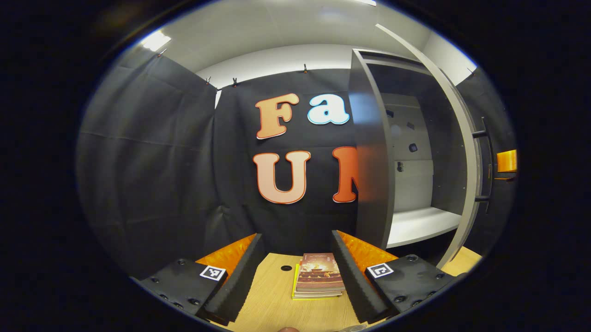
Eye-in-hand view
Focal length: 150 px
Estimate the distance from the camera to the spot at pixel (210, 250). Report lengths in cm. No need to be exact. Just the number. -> 65
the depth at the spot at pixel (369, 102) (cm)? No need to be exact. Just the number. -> 33
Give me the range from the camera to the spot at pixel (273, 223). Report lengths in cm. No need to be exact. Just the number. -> 80
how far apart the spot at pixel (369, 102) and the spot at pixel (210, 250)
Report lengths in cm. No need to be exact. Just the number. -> 108
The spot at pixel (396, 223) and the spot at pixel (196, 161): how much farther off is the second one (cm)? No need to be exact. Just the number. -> 32
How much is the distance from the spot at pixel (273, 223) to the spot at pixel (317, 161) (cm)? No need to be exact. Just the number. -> 48
